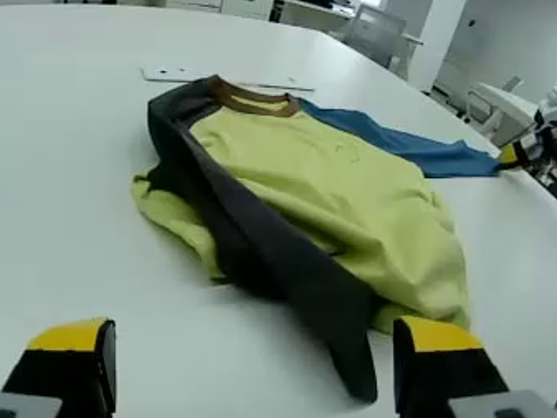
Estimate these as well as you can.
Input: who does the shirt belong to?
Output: can't tell from the photo
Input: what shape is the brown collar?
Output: a rounded loop
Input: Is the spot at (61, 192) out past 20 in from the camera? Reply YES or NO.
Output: NO
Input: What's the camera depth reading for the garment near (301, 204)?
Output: It's 10.3 in away.
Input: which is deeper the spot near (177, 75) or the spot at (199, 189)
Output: The spot near (177, 75), I'd say.
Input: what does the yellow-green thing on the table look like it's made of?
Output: soft fabric
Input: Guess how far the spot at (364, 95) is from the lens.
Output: Estimated at 26.1 in.
